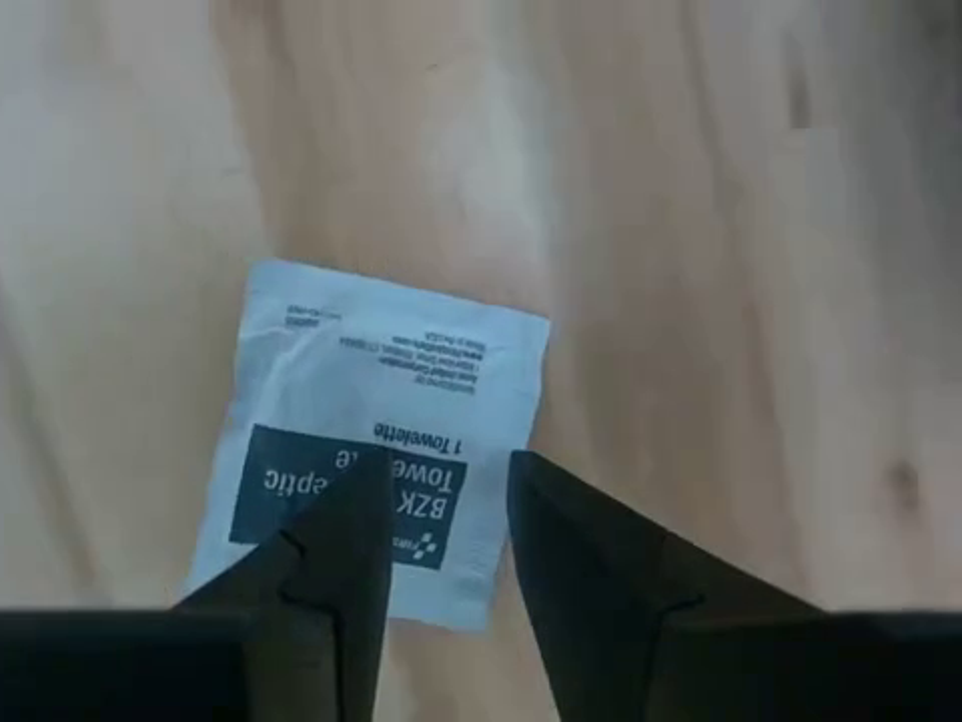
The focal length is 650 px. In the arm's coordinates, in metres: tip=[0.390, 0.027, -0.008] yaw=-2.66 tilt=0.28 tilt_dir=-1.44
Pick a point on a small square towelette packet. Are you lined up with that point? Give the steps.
Small square towelette packet: pixel (393, 390)
Going straight down, the gripper lands at: (451, 474)
Gap right in the image ≈ -0.010 m
Gap up in the image ≈ 0.015 m
Image right, in the arm's axes = (cos(yaw), sin(yaw)) = (cos(-2.66), sin(-2.66)) = (-0.886, -0.463)
Image up, in the arm's axes = (-sin(yaw), cos(yaw)) = (0.463, -0.886)
Move = gap right × image right + gap up × image up = -0.010 × (-0.886, -0.463) + 0.015 × (0.463, -0.886) = (0.016, -0.009) m
New position = tip + move = (0.390, 0.027) + (0.016, -0.009) = (0.406, 0.018) m
Length of the move = √(0.016² + (-0.009)²) = 0.018 m
Lined up (within 0.02 m)? 0.018 < 0.02, so yes
